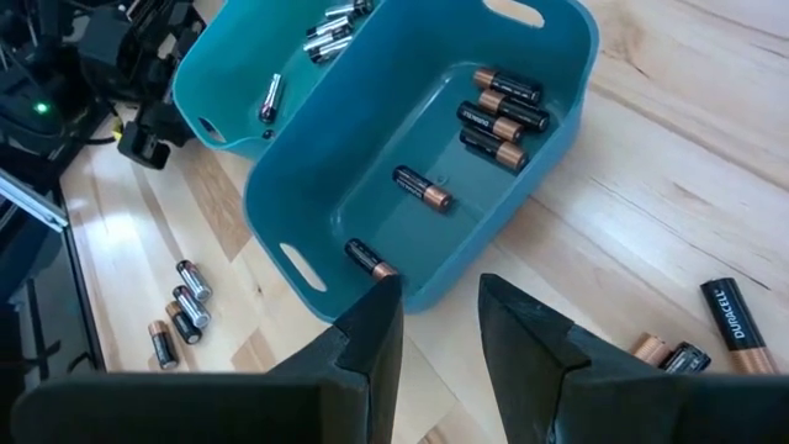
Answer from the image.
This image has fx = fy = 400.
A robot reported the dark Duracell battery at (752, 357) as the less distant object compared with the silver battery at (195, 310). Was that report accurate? yes
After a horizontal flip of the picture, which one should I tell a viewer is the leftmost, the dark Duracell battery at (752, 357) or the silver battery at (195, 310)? the dark Duracell battery
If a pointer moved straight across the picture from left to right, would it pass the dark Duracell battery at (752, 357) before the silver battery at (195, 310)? no
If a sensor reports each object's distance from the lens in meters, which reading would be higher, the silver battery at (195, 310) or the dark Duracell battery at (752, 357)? the silver battery
